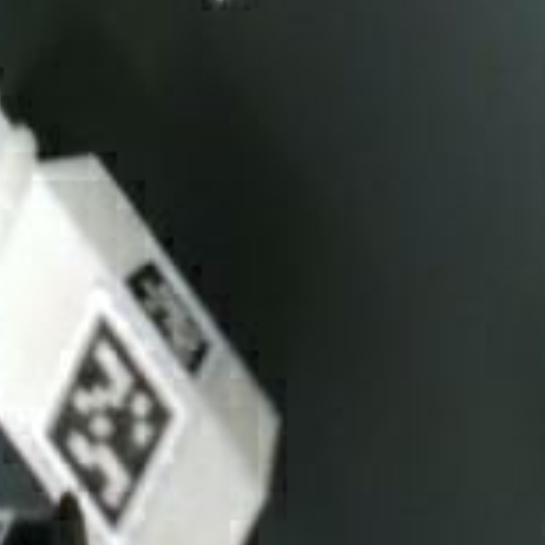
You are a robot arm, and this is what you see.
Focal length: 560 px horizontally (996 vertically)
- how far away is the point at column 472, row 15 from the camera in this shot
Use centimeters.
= 13.5
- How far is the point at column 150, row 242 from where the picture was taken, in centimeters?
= 14.4
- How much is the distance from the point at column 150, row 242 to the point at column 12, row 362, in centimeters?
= 3.6
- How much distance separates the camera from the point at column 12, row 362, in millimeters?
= 121
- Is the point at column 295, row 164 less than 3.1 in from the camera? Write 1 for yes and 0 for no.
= 0
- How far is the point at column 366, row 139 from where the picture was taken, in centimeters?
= 14.0
